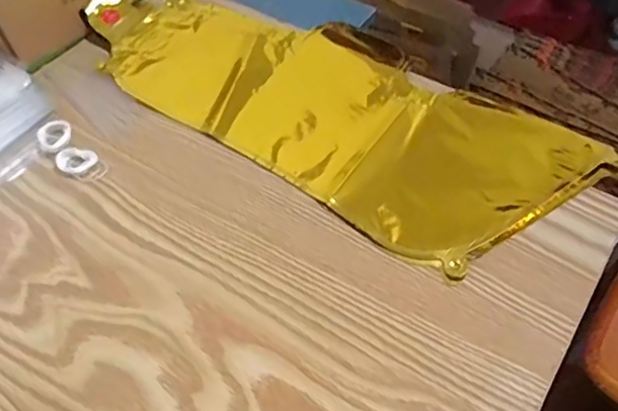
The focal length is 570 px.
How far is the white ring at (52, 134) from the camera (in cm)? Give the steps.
Edges: (36, 136), (71, 136)
Actual size: about 2.8 cm
Apparent size = 71 - 36 = 35 px
Distance from the camera = focal length * actual size / apparent size = 570 * 2.8 / 35 = 45.6 cm
